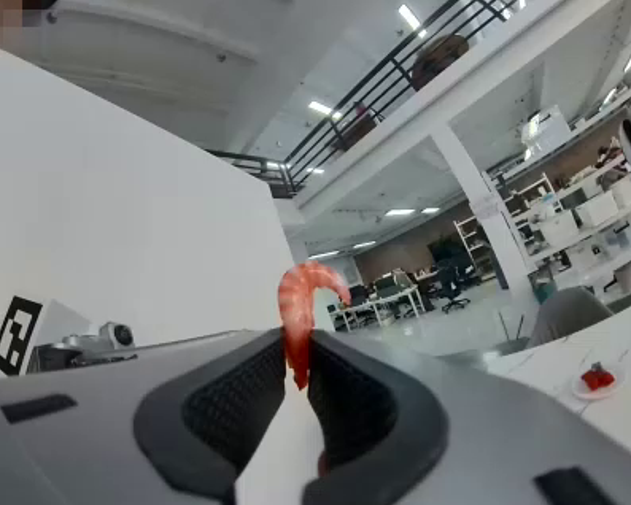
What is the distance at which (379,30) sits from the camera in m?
3.595

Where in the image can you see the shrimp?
(302, 312)

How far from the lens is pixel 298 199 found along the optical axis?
3.746 meters

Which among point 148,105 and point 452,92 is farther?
point 148,105

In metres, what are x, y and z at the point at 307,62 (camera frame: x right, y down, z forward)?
(-0.117, -3.611, 3.703)

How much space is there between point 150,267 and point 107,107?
3.322 ft

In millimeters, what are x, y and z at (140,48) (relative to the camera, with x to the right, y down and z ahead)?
(-3027, -3430, 2591)

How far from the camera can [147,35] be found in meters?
2.443

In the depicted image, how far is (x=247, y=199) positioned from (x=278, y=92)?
420.0 centimetres

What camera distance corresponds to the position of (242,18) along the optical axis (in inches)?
108.62

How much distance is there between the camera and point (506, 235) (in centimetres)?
193.6

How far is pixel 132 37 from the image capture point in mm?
2356

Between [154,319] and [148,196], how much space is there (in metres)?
0.565

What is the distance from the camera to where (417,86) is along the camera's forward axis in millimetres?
2352

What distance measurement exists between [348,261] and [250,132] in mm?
4391

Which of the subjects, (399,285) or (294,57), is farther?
(399,285)

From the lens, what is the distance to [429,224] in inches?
257.58

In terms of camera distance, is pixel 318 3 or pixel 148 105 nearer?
pixel 318 3
